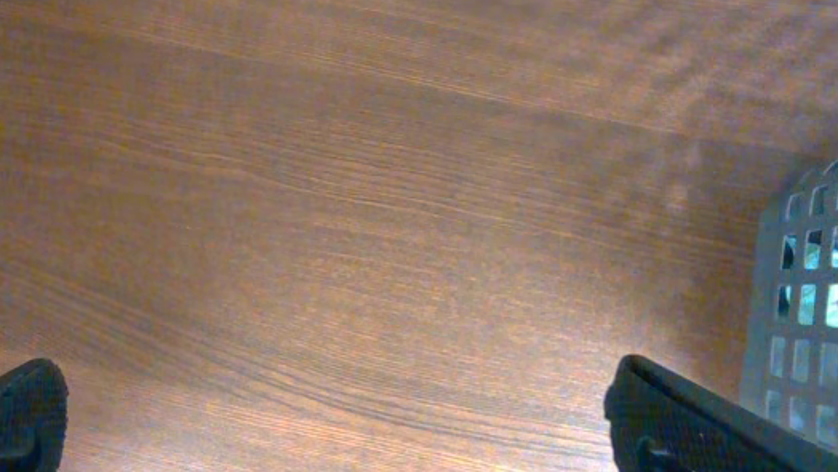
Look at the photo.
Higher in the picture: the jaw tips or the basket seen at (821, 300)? the basket seen at (821, 300)
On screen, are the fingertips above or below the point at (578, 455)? above
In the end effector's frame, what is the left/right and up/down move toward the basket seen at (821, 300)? 30.1 cm right, 12.9 cm down
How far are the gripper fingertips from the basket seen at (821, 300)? 38.4 cm
